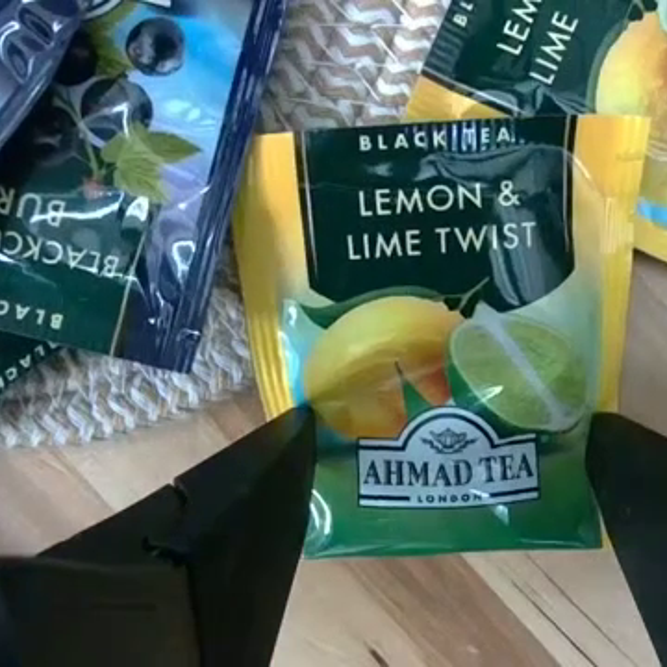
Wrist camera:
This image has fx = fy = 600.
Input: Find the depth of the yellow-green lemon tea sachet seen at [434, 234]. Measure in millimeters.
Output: The yellow-green lemon tea sachet seen at [434, 234] sits about 94 mm away.
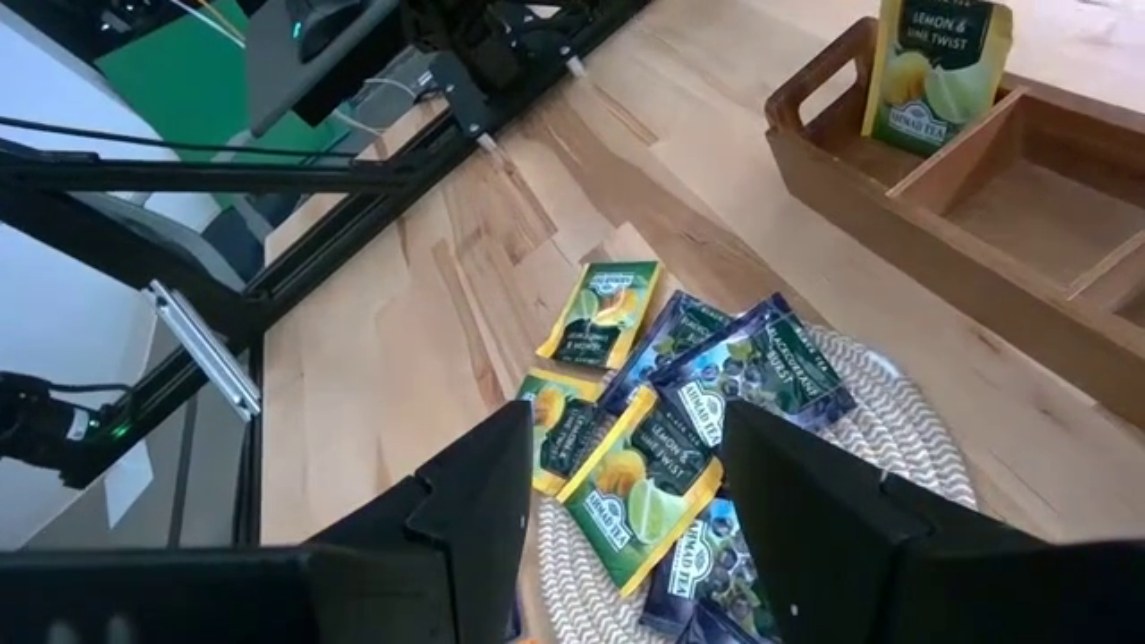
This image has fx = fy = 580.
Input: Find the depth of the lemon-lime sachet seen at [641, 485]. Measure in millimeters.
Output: The lemon-lime sachet seen at [641, 485] sits about 276 mm away.
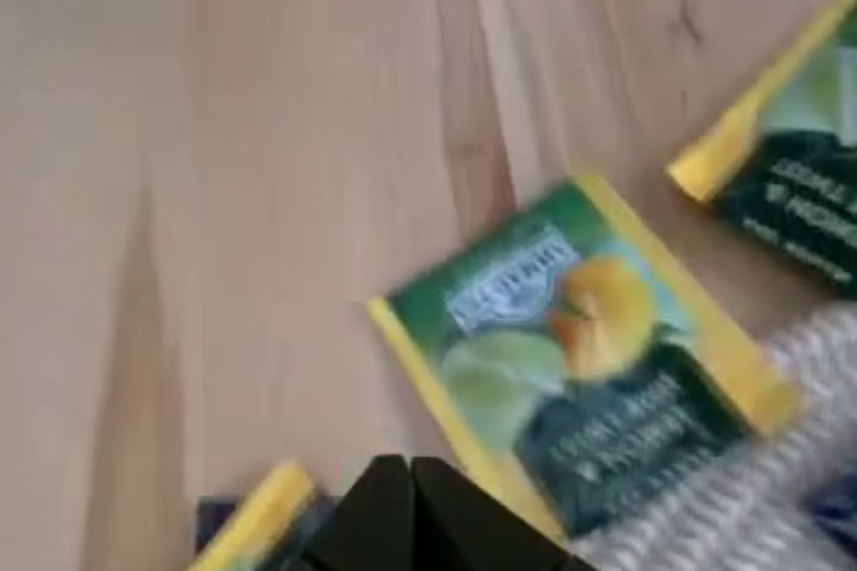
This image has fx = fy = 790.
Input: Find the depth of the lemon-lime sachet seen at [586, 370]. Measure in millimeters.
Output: The lemon-lime sachet seen at [586, 370] sits about 176 mm away.
